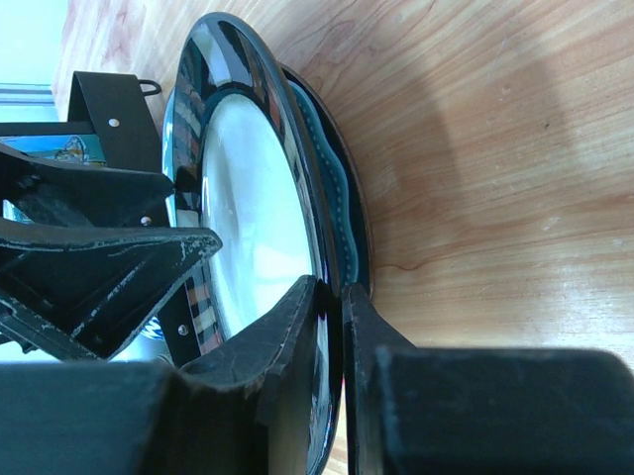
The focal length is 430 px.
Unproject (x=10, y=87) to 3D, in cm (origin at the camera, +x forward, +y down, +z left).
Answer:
(81.7, -27.7, 56.2)

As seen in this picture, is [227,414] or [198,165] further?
[198,165]

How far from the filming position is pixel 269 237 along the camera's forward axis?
22.3 cm

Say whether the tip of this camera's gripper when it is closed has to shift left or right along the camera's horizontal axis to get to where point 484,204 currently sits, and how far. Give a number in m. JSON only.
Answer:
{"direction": "right", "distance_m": 0.066}

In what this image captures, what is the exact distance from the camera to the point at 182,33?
0.36 metres

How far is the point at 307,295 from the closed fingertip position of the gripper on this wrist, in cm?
2.8

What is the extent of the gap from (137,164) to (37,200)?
0.12 metres

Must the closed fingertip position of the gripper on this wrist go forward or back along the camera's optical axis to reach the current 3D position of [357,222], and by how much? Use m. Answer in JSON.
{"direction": "forward", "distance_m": 0.032}

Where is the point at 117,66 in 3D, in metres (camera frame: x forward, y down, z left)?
(0.510, -0.200, 0.232)

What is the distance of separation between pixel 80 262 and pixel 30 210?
0.324 ft

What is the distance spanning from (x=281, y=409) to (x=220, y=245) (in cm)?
16.4

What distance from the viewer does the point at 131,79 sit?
0.41 m

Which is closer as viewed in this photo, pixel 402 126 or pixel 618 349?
pixel 618 349

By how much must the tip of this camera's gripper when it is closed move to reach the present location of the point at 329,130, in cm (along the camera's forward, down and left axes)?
(3.5, -6.4, -0.1)

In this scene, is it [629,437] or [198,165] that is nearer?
[629,437]

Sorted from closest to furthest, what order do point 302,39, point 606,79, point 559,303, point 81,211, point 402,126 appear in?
point 606,79, point 559,303, point 402,126, point 302,39, point 81,211

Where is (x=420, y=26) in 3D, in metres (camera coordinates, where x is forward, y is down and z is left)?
(0.183, -0.093, -0.046)

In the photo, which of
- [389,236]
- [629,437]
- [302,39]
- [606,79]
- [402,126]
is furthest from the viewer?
[302,39]

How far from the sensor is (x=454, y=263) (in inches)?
7.62

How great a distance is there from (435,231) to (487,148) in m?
0.05

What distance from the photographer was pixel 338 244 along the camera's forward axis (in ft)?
0.57

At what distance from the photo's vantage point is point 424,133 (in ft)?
0.63

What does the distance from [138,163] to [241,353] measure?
1.104 feet

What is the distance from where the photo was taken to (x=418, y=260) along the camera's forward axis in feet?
0.69

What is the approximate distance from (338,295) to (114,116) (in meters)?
0.33

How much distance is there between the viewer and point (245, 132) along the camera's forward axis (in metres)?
0.22

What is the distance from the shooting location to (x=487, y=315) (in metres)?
0.18
